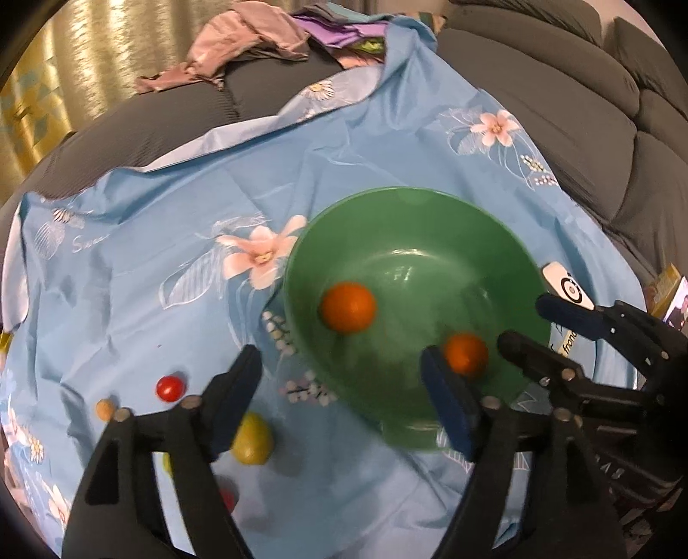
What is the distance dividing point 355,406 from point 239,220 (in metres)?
0.27

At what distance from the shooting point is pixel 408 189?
240 mm

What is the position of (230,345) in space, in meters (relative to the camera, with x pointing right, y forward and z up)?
(-0.109, 0.228, -0.061)

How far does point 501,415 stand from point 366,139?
51.0cm

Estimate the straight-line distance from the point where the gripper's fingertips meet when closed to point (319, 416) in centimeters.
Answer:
7.6

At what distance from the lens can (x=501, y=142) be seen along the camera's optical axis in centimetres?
43.4

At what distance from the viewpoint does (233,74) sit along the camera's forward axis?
383 millimetres

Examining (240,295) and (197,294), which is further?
(197,294)

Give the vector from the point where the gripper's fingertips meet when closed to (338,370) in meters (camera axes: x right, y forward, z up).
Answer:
(-0.005, 0.072, -0.037)

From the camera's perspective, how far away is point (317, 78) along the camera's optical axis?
45.3 cm

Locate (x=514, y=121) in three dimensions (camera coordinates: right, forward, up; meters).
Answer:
(0.374, 0.411, 0.353)

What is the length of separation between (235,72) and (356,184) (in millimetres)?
379

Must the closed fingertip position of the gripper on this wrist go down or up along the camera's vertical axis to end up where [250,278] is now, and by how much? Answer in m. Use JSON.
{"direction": "up", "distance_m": 0.037}

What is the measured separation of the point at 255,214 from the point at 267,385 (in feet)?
0.69

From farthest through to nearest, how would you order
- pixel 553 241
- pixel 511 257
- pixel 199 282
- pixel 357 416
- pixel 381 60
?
pixel 381 60 → pixel 553 241 → pixel 199 282 → pixel 511 257 → pixel 357 416

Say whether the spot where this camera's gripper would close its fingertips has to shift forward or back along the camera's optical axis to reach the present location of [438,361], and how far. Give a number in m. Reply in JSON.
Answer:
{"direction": "back", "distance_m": 0.035}

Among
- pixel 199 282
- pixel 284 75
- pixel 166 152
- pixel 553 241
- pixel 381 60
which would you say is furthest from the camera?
pixel 381 60

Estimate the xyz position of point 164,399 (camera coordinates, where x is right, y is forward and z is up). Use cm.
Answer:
(-16.3, 17.8, -10.7)

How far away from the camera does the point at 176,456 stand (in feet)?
0.15

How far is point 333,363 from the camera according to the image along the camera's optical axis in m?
0.20

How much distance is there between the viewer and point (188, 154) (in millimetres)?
377

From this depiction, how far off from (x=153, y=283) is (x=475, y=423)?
31.8 cm

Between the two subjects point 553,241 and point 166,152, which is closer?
point 553,241

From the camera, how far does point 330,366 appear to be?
201 mm

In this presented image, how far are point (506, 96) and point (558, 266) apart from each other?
48.0cm

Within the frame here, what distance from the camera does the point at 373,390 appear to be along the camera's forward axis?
0.20 m

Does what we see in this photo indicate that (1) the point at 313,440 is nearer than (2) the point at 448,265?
Yes
